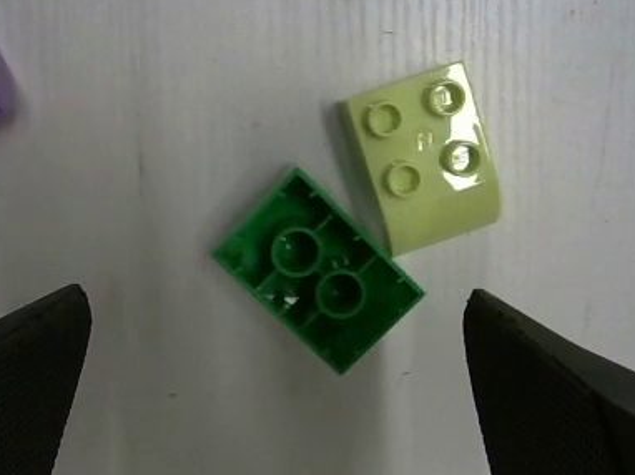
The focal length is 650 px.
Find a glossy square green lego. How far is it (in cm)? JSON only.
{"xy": [416, 127], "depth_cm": 16.4}
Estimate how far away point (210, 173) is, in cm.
18.4
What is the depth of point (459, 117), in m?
0.165
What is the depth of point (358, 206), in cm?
18.6
